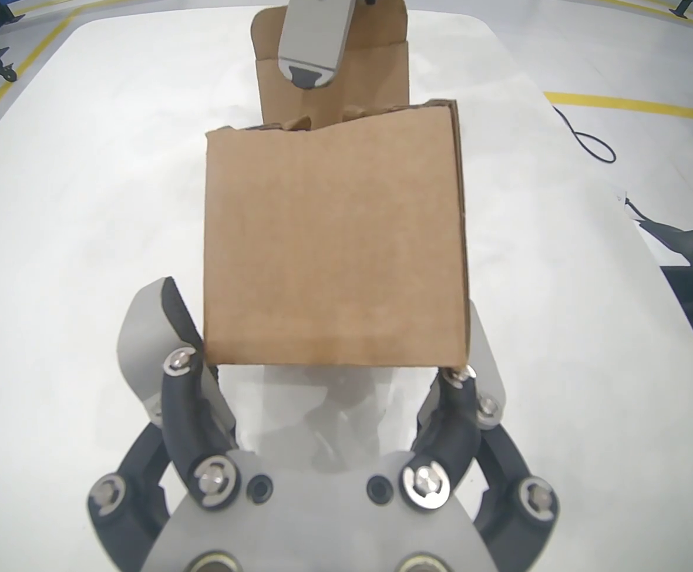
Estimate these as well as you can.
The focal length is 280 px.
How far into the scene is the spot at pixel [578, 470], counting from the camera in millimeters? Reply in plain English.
Approximately 145 millimetres.
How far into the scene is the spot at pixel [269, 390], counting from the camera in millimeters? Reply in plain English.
Approximately 150 millimetres.
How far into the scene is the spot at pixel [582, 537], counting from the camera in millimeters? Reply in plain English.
Approximately 130 millimetres.
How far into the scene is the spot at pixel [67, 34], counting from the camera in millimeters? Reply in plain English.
Approximately 1597 millimetres.
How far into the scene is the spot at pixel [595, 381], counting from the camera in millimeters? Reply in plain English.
Approximately 170 millimetres.
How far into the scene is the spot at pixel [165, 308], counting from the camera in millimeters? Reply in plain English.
Approximately 82 millimetres.
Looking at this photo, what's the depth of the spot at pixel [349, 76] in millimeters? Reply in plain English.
I'd estimate 156 millimetres.
